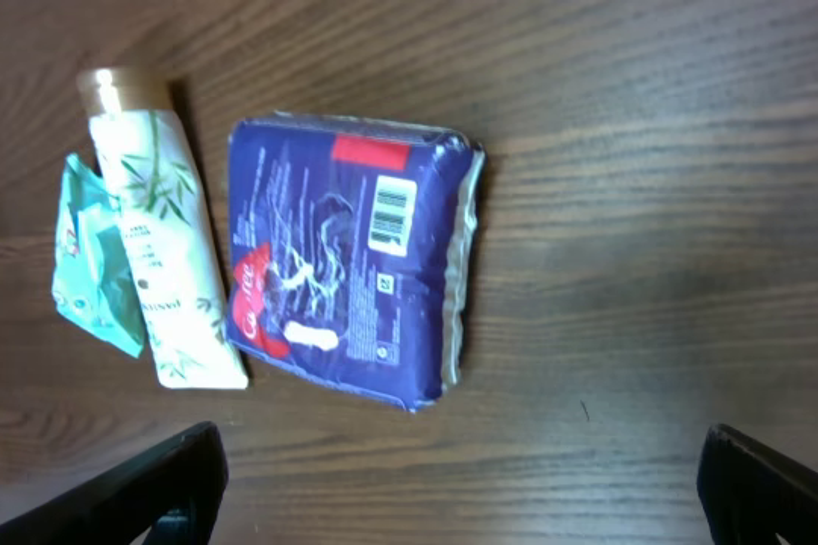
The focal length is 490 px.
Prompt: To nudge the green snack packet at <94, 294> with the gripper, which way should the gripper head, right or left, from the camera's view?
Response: Left.

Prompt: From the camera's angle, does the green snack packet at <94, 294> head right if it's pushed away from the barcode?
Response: No.

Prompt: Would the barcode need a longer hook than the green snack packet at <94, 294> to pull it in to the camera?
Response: No.

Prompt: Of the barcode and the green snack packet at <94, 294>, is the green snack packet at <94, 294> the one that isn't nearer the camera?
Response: Yes.

